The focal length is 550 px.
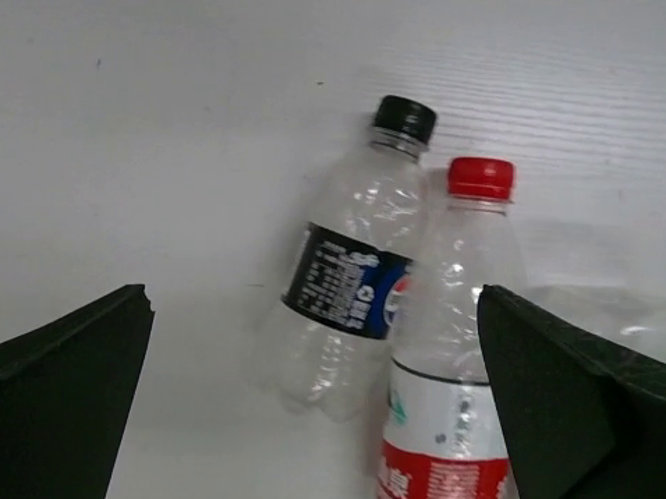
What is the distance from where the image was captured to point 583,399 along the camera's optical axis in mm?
87

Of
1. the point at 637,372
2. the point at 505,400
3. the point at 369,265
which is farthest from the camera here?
the point at 369,265

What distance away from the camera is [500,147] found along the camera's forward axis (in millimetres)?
294

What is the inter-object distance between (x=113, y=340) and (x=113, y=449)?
0.083 feet

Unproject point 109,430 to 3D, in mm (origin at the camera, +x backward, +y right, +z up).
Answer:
(-125, -51, -41)

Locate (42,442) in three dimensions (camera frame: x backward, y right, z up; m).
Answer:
(-0.097, -0.052, -0.034)

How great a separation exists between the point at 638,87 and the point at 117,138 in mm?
285

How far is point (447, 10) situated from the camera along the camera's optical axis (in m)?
0.288

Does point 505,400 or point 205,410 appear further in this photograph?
point 205,410

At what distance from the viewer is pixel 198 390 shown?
1.018 ft

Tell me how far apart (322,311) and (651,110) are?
209mm

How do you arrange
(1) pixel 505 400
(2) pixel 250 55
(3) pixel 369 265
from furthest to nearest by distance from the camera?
(2) pixel 250 55 → (3) pixel 369 265 → (1) pixel 505 400

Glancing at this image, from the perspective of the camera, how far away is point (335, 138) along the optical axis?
0.295 meters

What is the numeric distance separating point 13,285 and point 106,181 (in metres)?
0.081

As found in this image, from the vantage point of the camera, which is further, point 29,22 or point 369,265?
point 29,22

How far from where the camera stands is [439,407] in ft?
0.823

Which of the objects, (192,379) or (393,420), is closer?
(393,420)

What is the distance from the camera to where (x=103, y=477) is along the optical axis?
0.122m

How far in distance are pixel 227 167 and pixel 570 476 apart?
9.54 inches

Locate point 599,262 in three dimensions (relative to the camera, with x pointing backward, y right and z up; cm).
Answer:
(-29.9, 14.7, -0.7)

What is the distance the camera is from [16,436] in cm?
8.9

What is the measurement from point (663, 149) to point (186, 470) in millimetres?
321

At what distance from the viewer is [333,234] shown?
0.250 meters
